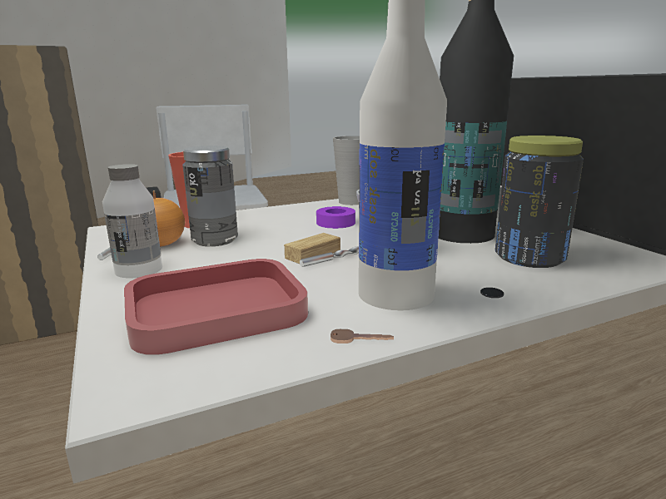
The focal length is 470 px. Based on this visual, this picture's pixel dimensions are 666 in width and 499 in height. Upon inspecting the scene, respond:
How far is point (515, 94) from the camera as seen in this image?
71.6 cm

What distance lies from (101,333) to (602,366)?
1.70 meters

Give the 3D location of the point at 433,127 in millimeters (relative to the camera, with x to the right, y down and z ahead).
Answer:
(84, -102, 394)

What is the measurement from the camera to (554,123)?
66.7 centimetres

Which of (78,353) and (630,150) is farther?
(630,150)

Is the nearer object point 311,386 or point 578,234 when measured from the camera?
point 311,386

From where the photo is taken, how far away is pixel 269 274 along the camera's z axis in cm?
51.0

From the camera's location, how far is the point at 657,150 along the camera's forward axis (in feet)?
1.79

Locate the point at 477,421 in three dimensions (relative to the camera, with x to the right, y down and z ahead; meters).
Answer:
(0.420, 0.500, 1.374)

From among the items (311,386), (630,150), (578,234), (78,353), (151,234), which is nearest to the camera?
(311,386)

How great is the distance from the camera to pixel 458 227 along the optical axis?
623 mm

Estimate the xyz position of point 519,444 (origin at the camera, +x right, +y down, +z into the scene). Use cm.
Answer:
(50.8, 53.1, 128.3)

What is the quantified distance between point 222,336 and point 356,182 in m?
0.49

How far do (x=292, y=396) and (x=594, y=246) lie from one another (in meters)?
0.47

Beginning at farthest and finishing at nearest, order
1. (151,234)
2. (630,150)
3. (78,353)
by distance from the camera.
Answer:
(630,150)
(151,234)
(78,353)

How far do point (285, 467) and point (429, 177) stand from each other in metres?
1.04

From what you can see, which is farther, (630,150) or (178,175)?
(178,175)

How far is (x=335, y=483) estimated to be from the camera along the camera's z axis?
1.16 metres

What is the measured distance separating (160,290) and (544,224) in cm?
41.4

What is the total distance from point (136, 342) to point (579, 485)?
3.921ft

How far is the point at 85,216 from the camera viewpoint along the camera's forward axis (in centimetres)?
180.1

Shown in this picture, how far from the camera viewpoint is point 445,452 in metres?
1.26

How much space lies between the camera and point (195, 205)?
604 millimetres
